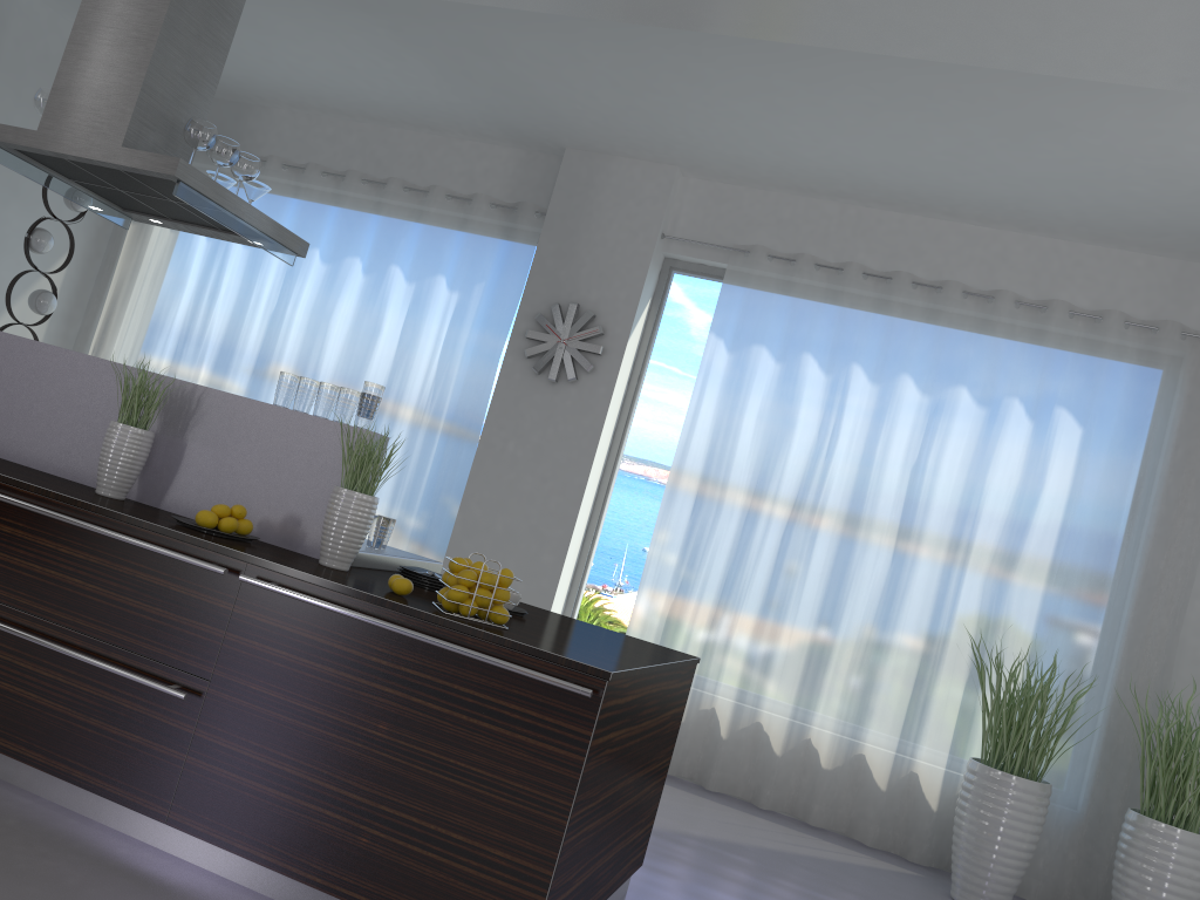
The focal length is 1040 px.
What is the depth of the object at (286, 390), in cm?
356.9
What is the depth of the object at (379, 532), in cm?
379.7
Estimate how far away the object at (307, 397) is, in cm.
354.5
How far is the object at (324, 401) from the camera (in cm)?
352.1
